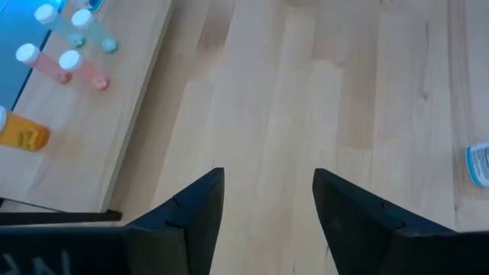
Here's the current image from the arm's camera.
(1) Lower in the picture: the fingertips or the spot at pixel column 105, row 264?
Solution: the spot at pixel column 105, row 264
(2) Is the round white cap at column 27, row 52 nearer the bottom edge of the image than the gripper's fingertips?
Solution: no
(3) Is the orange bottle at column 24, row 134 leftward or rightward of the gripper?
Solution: left
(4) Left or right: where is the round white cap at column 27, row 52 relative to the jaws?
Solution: left
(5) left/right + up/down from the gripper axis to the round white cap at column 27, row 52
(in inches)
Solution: left: 11.5 inches, up: 2.1 inches
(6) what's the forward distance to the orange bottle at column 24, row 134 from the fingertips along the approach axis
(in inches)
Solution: 8.2 inches
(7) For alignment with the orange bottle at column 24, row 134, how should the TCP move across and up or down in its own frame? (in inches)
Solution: left: 11.9 inches, down: 1.9 inches
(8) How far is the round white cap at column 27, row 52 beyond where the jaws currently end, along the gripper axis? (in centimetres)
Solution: 23.7 centimetres
